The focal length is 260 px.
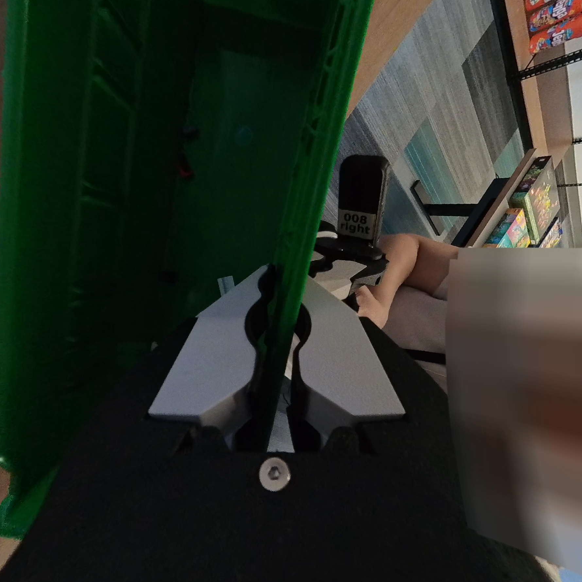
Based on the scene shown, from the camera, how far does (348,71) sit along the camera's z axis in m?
0.085

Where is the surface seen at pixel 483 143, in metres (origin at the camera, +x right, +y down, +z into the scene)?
(1.601, -1.237, 2.280)

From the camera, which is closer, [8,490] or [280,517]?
[280,517]

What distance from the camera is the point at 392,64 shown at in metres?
1.612

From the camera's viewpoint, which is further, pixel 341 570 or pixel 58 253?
pixel 58 253

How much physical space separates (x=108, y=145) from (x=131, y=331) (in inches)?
4.17

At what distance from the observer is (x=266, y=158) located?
0.600 feet

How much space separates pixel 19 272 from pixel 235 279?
0.381ft

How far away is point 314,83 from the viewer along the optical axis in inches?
5.83

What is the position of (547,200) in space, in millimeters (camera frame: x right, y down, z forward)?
(1336, -476, 1433)

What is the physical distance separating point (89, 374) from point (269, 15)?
24.3 centimetres

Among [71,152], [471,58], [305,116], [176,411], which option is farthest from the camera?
[471,58]

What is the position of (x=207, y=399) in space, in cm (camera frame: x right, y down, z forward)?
(-2.2, 2.8, 6.7)

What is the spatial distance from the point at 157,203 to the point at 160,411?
144mm

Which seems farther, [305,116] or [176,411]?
[305,116]

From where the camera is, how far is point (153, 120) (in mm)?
147

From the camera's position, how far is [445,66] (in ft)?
6.018

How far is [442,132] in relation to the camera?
1990 millimetres

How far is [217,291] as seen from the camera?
7.59 inches

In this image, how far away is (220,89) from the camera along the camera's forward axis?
178mm

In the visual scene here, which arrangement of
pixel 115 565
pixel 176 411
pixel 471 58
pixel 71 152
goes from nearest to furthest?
pixel 115 565, pixel 176 411, pixel 71 152, pixel 471 58

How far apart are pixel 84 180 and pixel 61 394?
3.93 inches

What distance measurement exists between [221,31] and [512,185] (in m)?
1.660
